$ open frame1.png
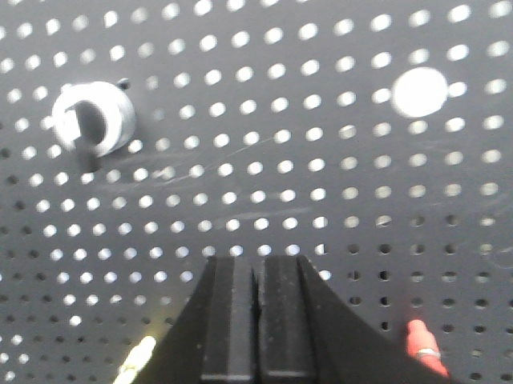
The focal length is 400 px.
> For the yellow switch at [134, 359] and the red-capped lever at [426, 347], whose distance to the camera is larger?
yellow switch
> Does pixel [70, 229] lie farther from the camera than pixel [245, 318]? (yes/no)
Yes.
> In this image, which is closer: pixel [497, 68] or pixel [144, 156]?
pixel [497, 68]
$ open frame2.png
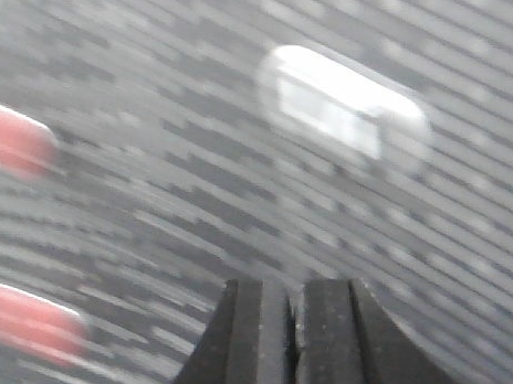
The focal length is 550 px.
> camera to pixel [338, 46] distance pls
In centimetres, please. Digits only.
22
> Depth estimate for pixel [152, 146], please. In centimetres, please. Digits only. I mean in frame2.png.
29
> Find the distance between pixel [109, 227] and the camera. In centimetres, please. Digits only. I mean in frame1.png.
24
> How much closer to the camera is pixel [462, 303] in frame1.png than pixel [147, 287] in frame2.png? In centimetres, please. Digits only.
9
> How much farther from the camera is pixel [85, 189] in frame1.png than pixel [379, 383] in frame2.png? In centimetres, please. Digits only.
16
